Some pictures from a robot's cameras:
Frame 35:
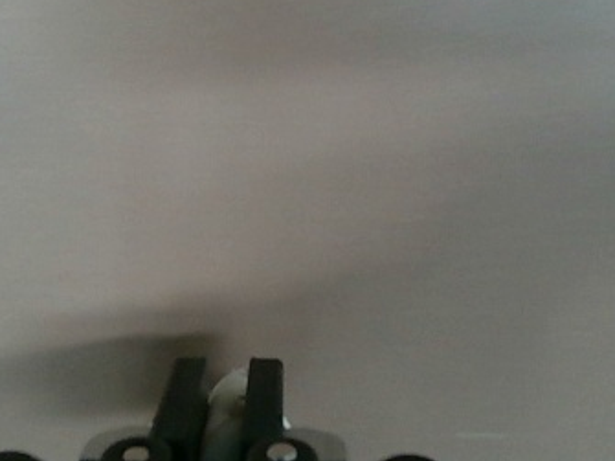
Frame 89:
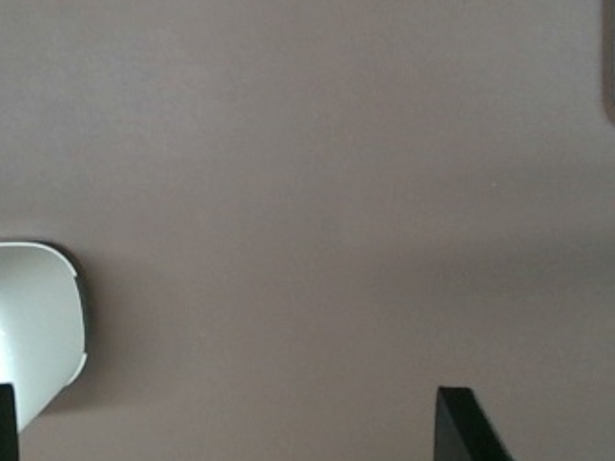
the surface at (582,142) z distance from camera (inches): 25
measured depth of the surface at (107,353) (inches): 26
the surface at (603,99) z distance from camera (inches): 24
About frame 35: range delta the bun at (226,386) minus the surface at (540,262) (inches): -1
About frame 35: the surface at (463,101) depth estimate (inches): 7
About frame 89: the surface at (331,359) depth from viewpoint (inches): 26
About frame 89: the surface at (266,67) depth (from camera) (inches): 24
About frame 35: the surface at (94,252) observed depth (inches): 7
